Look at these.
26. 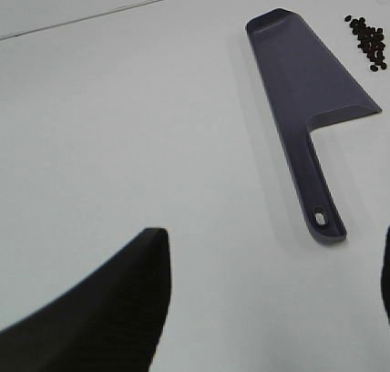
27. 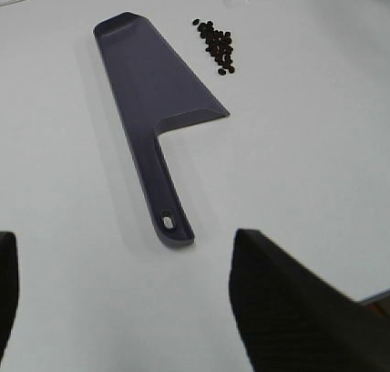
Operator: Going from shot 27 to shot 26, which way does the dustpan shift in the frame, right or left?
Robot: right
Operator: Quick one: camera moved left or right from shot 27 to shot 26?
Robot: left
